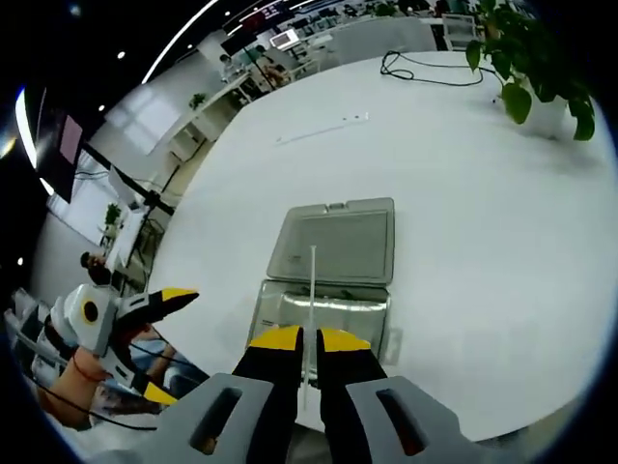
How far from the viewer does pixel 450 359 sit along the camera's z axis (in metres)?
0.152

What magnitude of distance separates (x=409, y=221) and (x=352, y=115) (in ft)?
1.093

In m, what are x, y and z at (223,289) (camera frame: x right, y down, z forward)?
(-0.163, 0.100, 0.355)

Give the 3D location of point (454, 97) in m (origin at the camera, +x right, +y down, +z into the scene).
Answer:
(0.352, -0.340, 0.314)

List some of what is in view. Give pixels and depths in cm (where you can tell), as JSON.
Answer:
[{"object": "divider", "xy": [312, 282]}, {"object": "box", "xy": [333, 242], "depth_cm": 26.5}]

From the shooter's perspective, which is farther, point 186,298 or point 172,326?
point 172,326

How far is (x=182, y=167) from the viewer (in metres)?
3.906

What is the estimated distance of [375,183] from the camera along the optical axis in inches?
12.15

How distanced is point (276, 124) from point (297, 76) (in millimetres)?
1577

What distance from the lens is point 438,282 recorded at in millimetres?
199

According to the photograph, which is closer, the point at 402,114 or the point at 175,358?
the point at 402,114

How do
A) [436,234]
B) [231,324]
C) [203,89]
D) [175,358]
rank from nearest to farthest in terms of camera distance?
[436,234]
[231,324]
[175,358]
[203,89]

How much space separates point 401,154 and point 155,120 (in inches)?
222.41

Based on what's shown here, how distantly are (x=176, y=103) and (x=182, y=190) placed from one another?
295.0 centimetres

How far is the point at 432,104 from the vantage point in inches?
13.12

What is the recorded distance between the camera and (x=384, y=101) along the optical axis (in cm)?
41.2

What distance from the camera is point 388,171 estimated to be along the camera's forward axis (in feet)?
1.005

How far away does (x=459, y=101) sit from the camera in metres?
0.302
